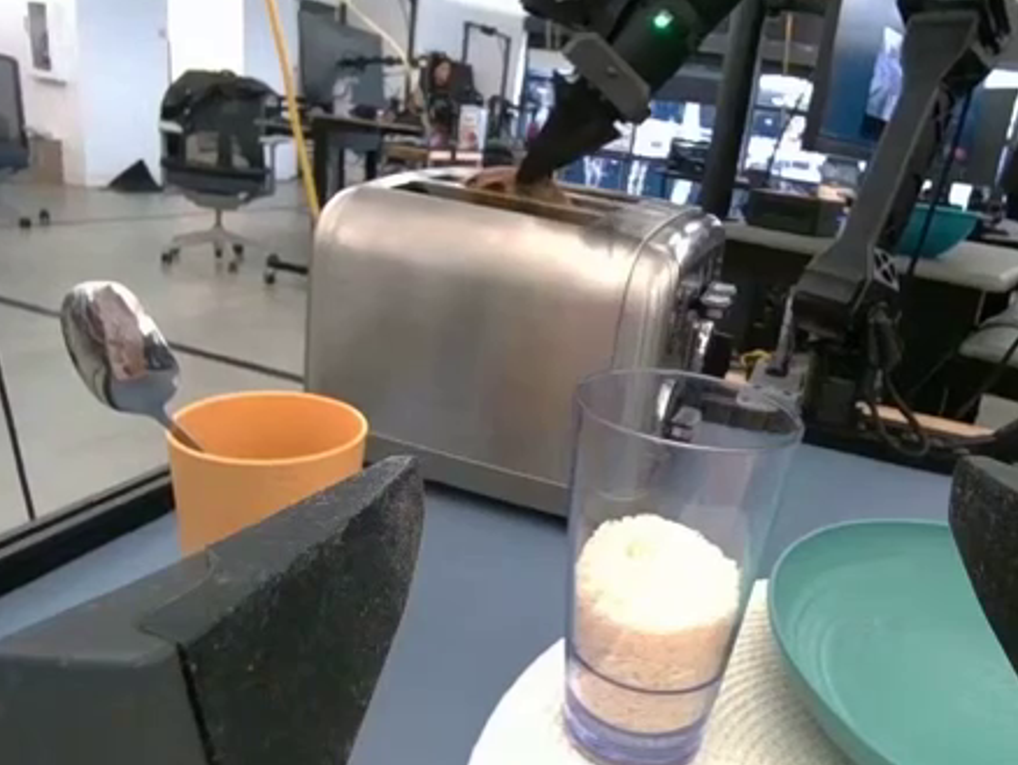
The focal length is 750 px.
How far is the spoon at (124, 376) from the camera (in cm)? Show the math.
Physical size ≈ 3.2 cm
Edges: (96, 394), (167, 350)
Apparent size = √((167 − 96)² + (394 − 350)²) = 84 px
Distance from the camera = focal length × physical size ÷ apparent size = 750 × 3.2 ÷ 84 = 28.6 cm
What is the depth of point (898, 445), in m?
0.711
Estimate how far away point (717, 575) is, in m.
0.279
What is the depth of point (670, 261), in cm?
46.1
